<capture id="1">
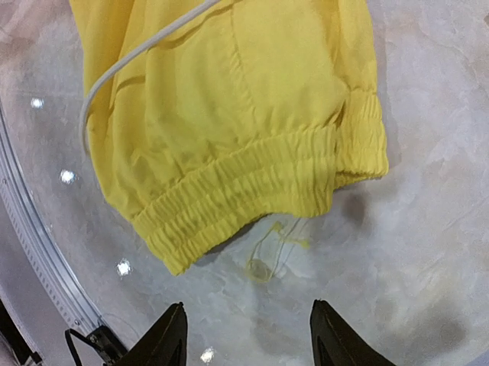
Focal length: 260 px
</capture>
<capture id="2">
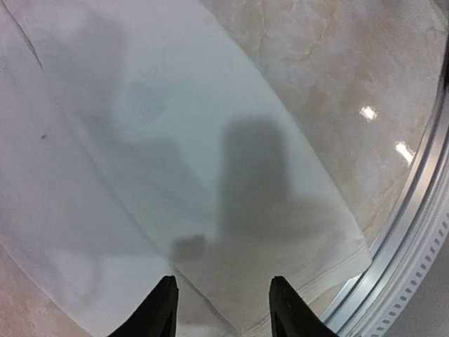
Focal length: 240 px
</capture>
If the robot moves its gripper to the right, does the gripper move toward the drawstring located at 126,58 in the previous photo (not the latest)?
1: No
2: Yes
1: No
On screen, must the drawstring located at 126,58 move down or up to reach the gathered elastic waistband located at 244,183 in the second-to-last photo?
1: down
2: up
1: down
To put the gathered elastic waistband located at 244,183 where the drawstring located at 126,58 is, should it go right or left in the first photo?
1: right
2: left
2: left
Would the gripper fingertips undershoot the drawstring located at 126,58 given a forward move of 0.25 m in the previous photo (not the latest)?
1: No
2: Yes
1: No
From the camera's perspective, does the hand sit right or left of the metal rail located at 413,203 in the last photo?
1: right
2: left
2: left
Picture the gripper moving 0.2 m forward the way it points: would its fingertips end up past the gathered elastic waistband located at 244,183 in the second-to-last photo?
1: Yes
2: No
1: Yes
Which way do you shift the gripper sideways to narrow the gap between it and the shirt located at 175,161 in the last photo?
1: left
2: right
1: left
